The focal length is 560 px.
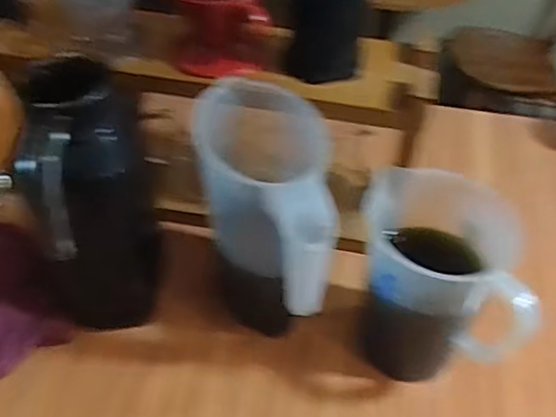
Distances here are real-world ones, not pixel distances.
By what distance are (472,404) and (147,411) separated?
0.955 ft

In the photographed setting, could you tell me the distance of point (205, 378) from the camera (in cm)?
51.8

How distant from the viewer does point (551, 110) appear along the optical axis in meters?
2.051

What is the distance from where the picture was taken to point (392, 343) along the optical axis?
0.512 metres

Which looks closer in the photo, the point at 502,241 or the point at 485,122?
the point at 502,241

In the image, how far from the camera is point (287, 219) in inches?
15.37

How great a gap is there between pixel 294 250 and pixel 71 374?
0.268m

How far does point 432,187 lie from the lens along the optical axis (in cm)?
47.5

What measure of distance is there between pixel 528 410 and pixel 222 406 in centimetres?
27.4

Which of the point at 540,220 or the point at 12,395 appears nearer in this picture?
the point at 12,395

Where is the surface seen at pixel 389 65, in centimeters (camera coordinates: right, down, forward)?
(10.7, -13.7, 53.4)

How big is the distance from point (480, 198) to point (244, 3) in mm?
262

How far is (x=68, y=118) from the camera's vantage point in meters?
0.386

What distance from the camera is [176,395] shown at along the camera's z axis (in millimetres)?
506

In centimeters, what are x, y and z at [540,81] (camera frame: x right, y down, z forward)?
(105.6, -50.9, 223.3)

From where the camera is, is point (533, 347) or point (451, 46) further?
point (451, 46)

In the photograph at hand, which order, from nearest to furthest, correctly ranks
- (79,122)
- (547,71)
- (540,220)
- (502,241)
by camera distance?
(79,122) → (502,241) → (540,220) → (547,71)

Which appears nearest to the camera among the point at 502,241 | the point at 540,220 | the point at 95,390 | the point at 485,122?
the point at 502,241

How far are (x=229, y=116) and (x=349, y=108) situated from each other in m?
0.117

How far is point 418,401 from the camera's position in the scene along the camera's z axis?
0.497 m

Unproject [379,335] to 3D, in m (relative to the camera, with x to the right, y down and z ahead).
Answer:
(0.095, 0.119, 0.518)

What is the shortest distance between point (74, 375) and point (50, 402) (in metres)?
0.030

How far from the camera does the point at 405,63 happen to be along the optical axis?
1.783 feet
